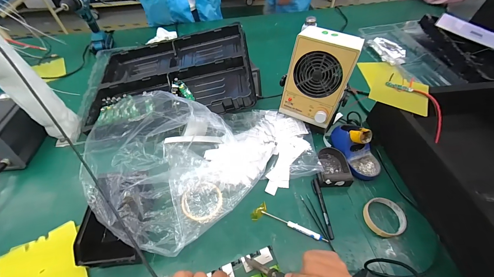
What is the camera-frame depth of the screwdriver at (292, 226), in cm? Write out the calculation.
Opposite edges: (261, 211), (328, 241)
True size across the line of sight ≈ 16.0 cm
Size in the image = √((328 - 261)² + (241 - 211)²) = 73 px
Focal length ≈ 220 px
Depth = focal length · true size / size in the image = 220 · 16.0 / 73 = 48.2 cm
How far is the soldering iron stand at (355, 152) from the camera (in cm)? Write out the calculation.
Opposite edges: (348, 124), (363, 180)
True size across the line of sight ≈ 15.0 cm
Size in the image = √((363 - 348)² + (180 - 124)²) = 58 px
Depth = focal length · true size / size in the image = 220 · 15.0 / 58 = 56.9 cm
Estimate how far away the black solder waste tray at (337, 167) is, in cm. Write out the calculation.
Opposite edges: (333, 147), (333, 186)
True size across the line of sight ≈ 10.0 cm
Size in the image = 186 - 147 = 39 px
Depth = focal length · true size / size in the image = 220 · 10.0 / 39 = 56.4 cm
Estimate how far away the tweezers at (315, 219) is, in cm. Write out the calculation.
Opposite edges: (305, 196), (334, 251)
True size across the line of sight ≈ 14.0 cm
Size in the image = √((334 - 305)² + (251 - 196)²) = 62 px
Depth = focal length · true size / size in the image = 220 · 14.0 / 62 = 49.7 cm
